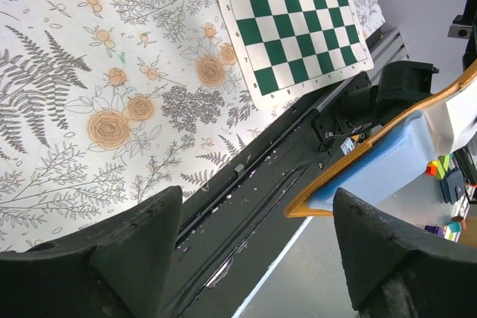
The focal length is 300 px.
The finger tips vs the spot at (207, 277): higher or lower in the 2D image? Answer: higher
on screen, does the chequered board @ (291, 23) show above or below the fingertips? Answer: above
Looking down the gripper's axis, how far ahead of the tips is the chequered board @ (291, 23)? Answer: approx. 39.4 centimeters
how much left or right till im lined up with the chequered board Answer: 5.4 centimeters right
